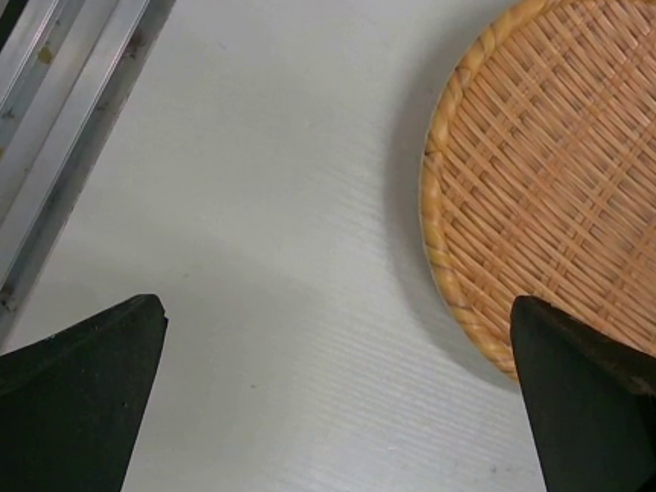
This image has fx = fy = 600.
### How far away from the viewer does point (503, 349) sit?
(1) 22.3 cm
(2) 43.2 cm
1

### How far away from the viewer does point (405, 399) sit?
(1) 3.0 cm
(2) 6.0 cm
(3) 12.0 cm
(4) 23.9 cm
4

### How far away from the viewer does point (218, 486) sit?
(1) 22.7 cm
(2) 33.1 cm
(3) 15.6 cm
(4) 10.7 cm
1

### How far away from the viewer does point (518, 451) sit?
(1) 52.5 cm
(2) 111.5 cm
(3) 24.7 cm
3

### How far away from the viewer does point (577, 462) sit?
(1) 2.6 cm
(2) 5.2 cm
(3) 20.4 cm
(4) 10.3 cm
4

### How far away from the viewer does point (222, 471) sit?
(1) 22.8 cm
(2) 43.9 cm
1

